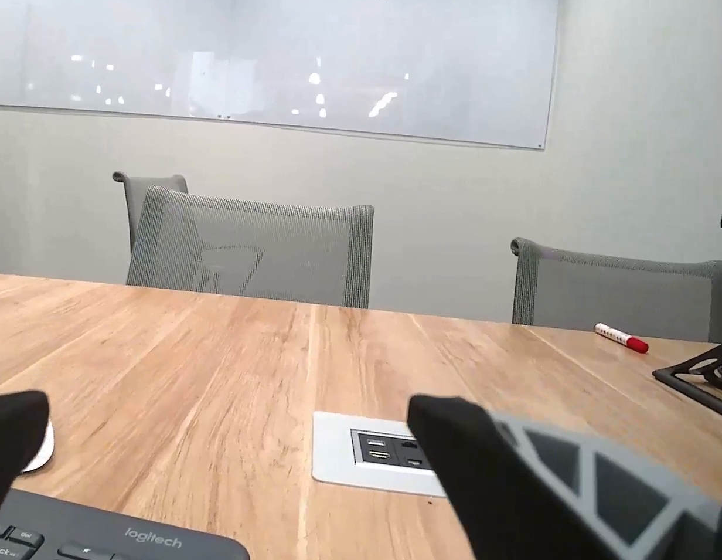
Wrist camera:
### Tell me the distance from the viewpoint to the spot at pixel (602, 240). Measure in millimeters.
about 2170 millimeters

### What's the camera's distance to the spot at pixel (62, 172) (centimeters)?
about 260.9 centimeters

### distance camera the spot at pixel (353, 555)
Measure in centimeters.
about 31.1 centimeters

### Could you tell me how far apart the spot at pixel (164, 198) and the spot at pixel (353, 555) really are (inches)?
about 35.0 inches

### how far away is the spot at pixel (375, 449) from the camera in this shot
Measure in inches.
about 17.6 inches

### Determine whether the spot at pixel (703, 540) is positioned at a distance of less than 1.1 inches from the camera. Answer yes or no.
no

